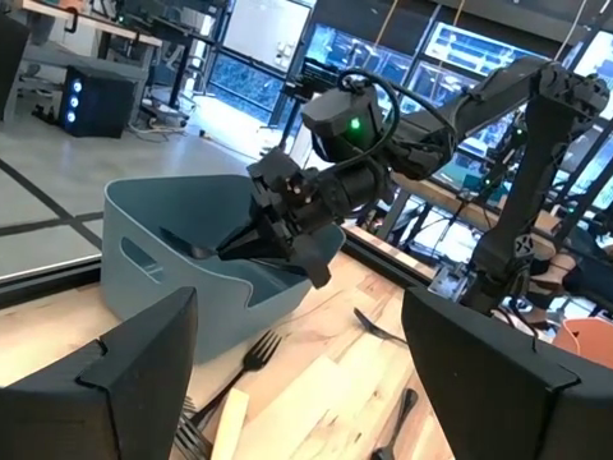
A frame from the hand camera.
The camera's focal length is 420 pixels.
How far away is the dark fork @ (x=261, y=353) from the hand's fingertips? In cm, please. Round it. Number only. 35
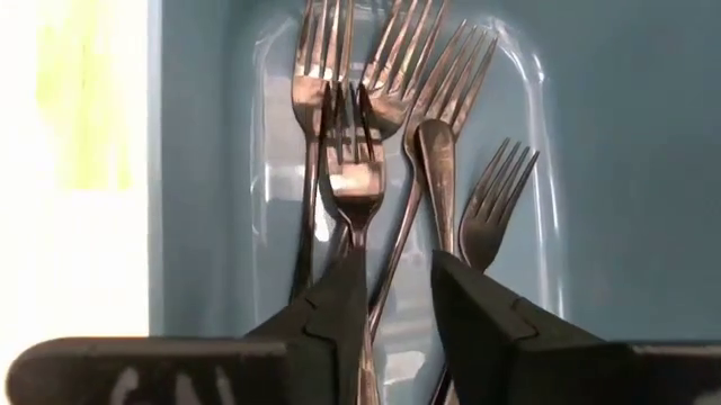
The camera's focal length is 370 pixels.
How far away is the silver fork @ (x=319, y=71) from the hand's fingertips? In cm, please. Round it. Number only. 10
